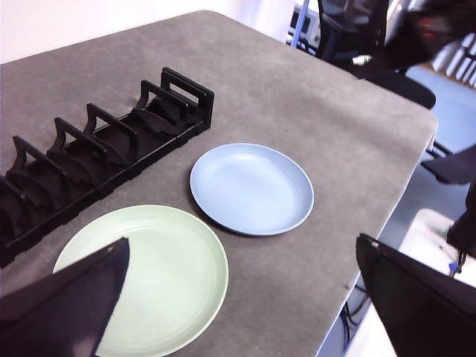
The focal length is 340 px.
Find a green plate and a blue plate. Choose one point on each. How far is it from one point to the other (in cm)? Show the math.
Green plate: pixel (174, 289), depth ≈ 41.5 cm
Blue plate: pixel (248, 186), depth ≈ 56.5 cm
Gap in the image plane ≈ 15.5 cm
Depth gap = 56.5 − 41.5 = 15.0 cm
Distance = √(gap in the image plane² + depth gap²) = √(15.5² + 15.0²) = 21.6 cm
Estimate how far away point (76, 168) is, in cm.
50.1
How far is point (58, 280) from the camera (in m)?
0.081
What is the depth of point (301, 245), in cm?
49.8
